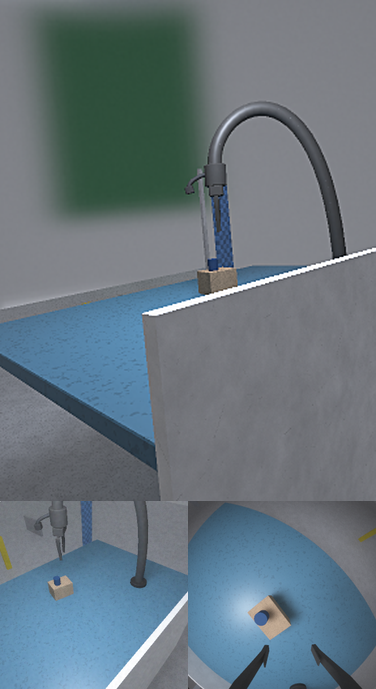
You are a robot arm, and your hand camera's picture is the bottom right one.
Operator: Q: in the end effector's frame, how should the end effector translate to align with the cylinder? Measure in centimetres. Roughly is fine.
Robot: Centering the claw on the cylinder means moving it 6 cm to the left and 3 cm up.
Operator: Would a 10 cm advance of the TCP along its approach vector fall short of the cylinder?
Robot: Nope.
